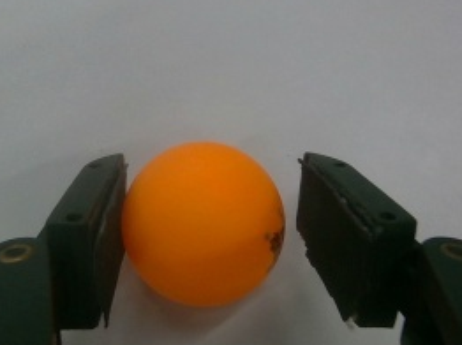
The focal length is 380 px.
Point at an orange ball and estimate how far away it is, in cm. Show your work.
Position in the image: (203, 222)
Edges: (122, 225), (284, 225)
Size in the image = 284 - 122 = 162 px
Physical size ≈ 3.2 cm
Distance from the camera = focal length * physical size / size in the image = 380 * 3.2 / 162 = 7.5 cm
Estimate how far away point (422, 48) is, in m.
0.160
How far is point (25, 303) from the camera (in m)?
0.054
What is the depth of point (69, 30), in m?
0.141
